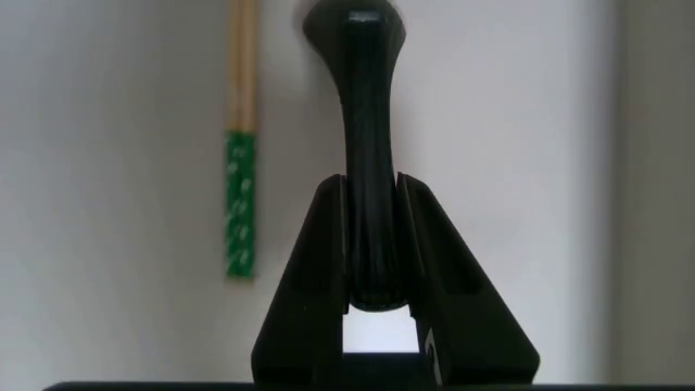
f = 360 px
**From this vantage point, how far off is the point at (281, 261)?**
19.3 cm

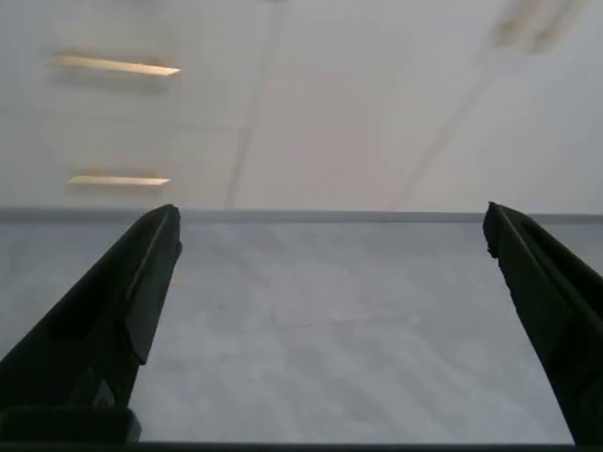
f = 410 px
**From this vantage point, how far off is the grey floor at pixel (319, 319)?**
89.4 cm

